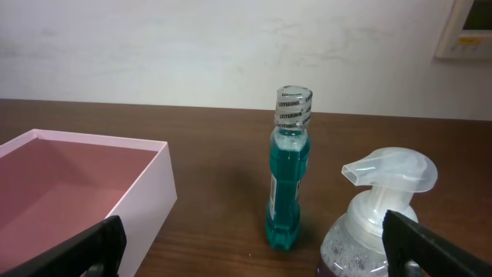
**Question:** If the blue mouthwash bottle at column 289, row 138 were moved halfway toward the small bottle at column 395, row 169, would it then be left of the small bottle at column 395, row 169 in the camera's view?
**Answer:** yes

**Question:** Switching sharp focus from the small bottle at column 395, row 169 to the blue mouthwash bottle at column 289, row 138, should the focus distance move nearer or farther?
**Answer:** farther

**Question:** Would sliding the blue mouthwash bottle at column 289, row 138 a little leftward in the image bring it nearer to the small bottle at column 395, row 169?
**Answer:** no

